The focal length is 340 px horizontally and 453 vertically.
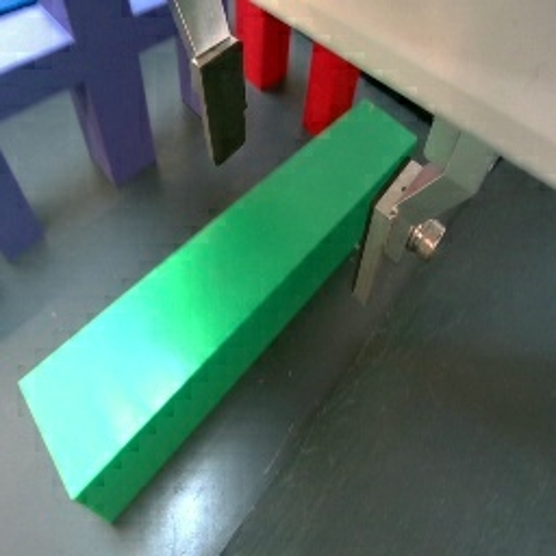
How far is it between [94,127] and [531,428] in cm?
21.4

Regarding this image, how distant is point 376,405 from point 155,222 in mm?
139

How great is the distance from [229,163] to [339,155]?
0.257 ft

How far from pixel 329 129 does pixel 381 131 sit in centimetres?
3.0

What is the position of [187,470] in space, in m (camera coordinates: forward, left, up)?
(0.137, 0.034, -0.059)

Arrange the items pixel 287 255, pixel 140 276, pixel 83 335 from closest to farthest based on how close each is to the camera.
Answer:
pixel 83 335, pixel 287 255, pixel 140 276

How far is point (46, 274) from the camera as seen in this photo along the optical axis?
173mm

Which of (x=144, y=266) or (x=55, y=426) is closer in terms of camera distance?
(x=55, y=426)

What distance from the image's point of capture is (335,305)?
0.179 metres

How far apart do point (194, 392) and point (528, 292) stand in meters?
0.133

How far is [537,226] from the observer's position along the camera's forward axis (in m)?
0.159

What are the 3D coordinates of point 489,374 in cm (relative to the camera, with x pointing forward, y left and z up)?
(11.4, -7.4, -2.5)

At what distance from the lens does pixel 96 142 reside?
0.191m

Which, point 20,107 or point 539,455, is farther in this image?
point 20,107

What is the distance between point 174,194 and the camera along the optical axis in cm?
20.6

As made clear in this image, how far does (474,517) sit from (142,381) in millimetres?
102

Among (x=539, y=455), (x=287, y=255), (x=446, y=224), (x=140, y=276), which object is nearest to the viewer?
(x=539, y=455)

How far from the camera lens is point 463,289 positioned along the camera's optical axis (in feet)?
0.499

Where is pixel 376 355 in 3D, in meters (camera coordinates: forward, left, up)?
(0.150, -0.047, -0.026)

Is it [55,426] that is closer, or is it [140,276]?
[55,426]

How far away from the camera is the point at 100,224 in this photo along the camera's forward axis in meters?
0.191

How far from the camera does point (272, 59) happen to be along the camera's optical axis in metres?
0.253

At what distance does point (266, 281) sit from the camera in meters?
0.137
